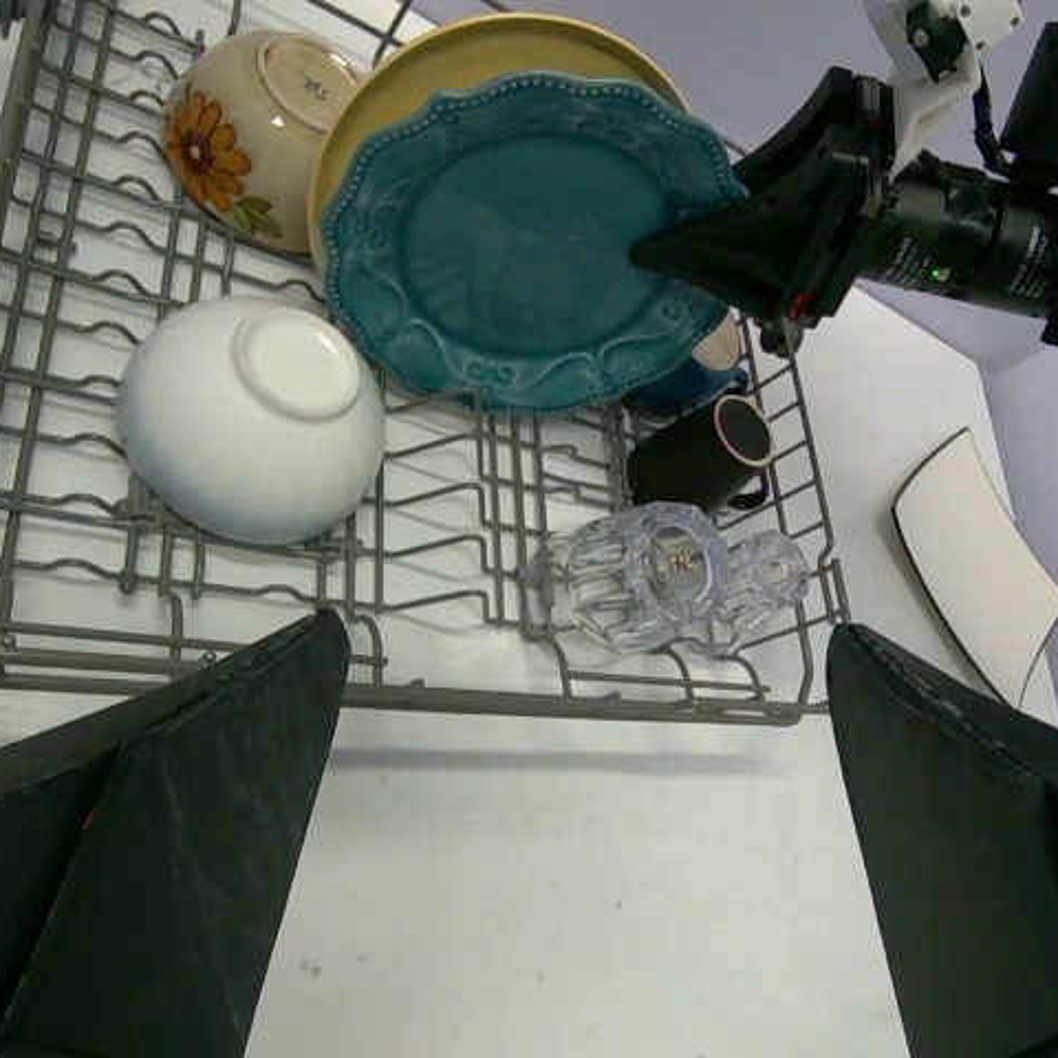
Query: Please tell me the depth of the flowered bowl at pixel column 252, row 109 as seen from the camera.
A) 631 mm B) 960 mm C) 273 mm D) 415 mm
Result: D
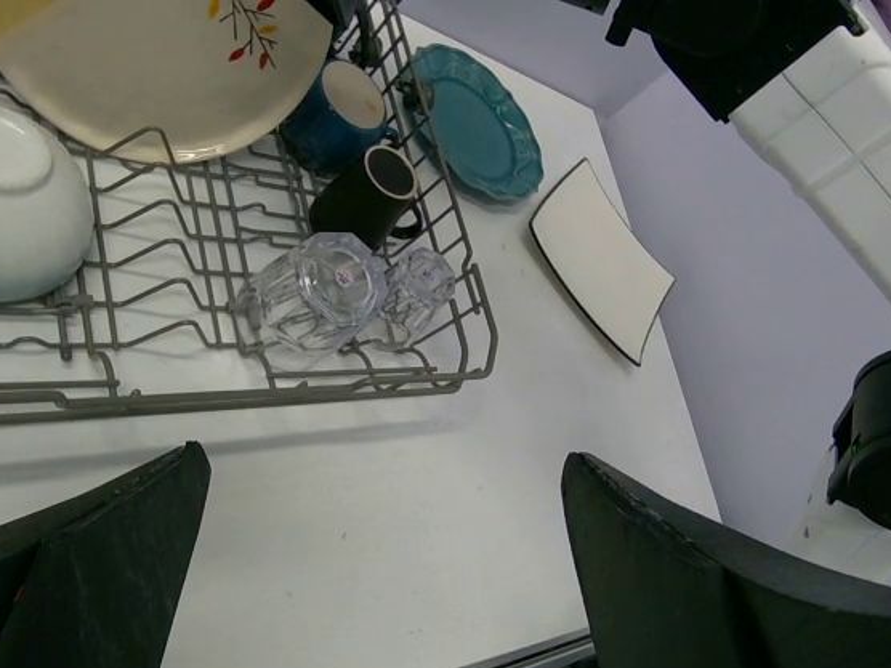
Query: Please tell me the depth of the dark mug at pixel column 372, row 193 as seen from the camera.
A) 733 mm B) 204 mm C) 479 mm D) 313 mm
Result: C
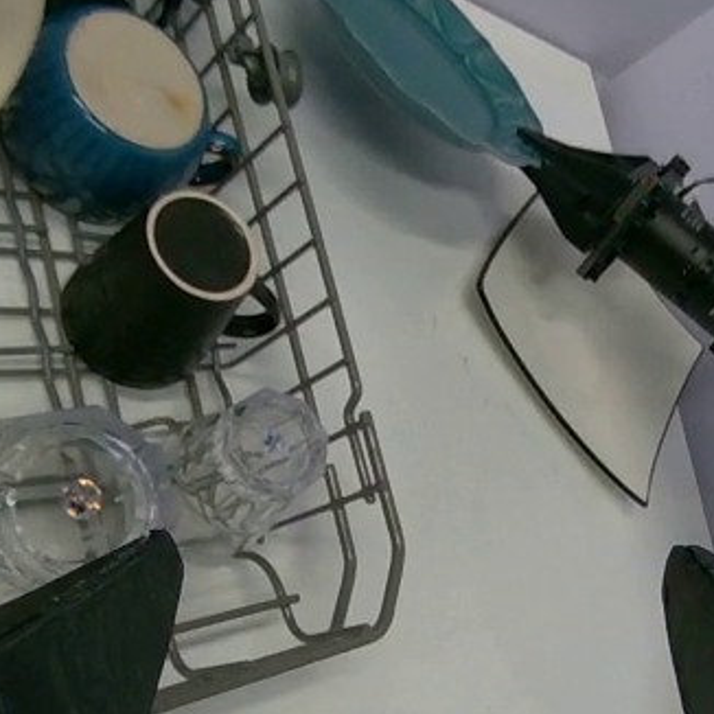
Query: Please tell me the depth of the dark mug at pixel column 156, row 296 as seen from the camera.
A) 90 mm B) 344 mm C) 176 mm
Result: B
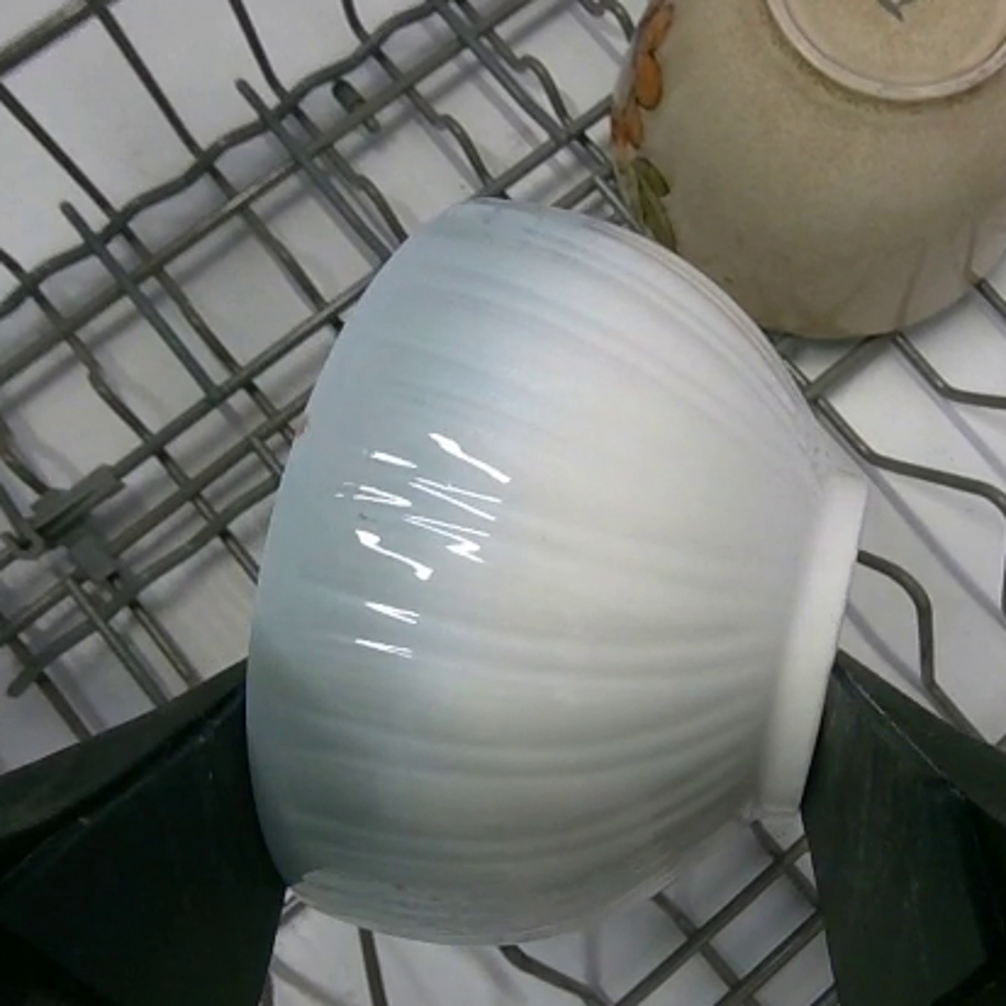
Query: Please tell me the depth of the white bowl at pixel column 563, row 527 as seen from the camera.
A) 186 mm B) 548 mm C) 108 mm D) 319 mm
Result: C
